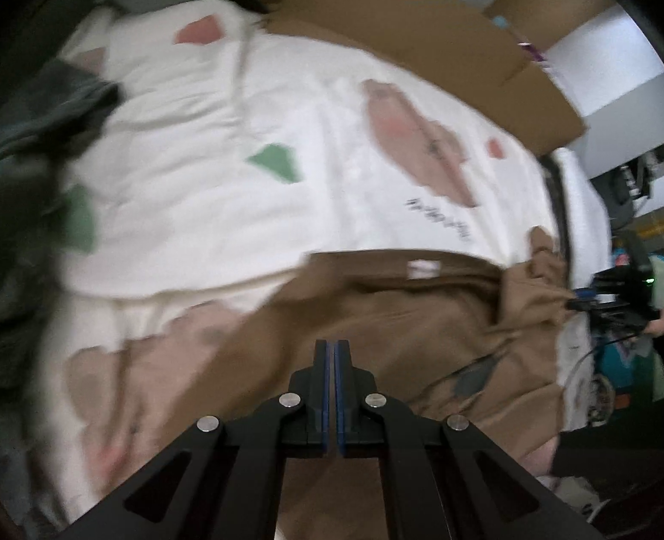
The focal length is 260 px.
What is the Euclidean distance between pixel (291, 279) and pixel (454, 96), in inches? Use a full sentence.
The straight-line distance between pixel (291, 279) and pixel (454, 96) is 20.1 inches.
What is the Euclidean distance between pixel (525, 168) and pixel (314, 283), in inches? Use a full sentence.
The straight-line distance between pixel (525, 168) and pixel (314, 283) is 22.6 inches.
What is the Euclidean distance between pixel (464, 314) and pixel (423, 431), in inches? Use a full sentence.
The straight-line distance between pixel (464, 314) and pixel (423, 431) is 7.5 inches.
Guess how far pixel (454, 96) is from the lens. Use inches. Use a full sentence.
In this image, the depth of pixel (454, 96) is roughly 16.3 inches.
Depth to pixel (291, 279), please. Use inches. Use a full sentence.
Seen from the camera, pixel (291, 279) lies at a depth of 7.9 inches.
Tell me the distance between the camera and pixel (314, 283). Use inches. Use a full sentence.
Pixel (314, 283) is at a depth of 8.0 inches.
